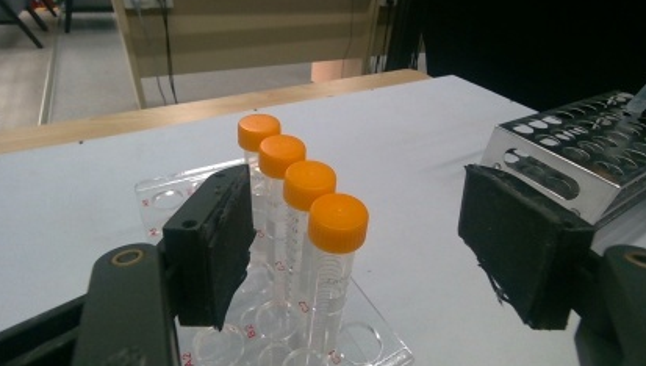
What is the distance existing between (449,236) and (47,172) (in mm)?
369

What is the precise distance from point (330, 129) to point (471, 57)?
109.2 centimetres

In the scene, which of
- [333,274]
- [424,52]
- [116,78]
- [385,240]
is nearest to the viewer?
[333,274]

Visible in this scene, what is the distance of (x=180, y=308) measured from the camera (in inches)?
2.90

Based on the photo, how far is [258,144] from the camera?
16.2cm

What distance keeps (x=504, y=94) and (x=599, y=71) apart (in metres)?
0.299

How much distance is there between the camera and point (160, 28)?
1.330m

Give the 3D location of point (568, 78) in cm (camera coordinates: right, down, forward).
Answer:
(71.3, -30.2, 98.0)

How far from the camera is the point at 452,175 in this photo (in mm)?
363

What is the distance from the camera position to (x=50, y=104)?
6.207ft

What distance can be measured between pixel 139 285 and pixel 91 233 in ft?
0.811

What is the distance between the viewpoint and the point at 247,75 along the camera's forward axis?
7.930ft

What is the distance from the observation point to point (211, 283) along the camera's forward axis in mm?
73

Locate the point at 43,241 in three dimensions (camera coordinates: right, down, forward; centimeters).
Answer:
(-20.8, 4.4, 25.0)

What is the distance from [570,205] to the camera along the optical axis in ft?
0.875

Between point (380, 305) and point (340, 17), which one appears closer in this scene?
point (380, 305)

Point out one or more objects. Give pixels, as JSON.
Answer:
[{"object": "clear tray", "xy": [226, 340]}]

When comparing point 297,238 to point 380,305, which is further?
point 380,305
